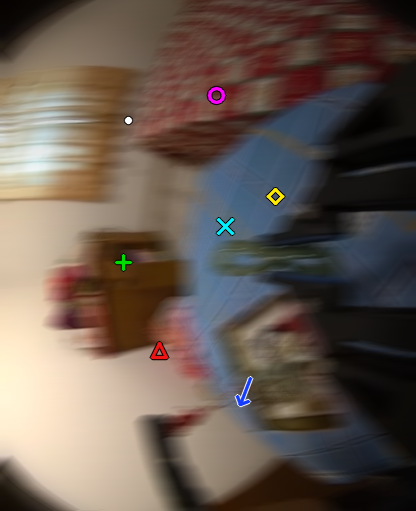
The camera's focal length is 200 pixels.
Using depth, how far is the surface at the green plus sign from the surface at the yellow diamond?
Approximately 1.789 m
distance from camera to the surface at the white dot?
Approximately 1.474 m
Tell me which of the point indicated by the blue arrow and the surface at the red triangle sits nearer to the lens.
The point indicated by the blue arrow
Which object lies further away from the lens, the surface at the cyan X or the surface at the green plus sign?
The surface at the green plus sign
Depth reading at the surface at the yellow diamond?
Approximately 0.250 m
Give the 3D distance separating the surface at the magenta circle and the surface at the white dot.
Approximately 1.801 m
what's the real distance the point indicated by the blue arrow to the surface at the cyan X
Approximately 0.350 m
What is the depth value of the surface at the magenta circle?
Approximately 0.349 m
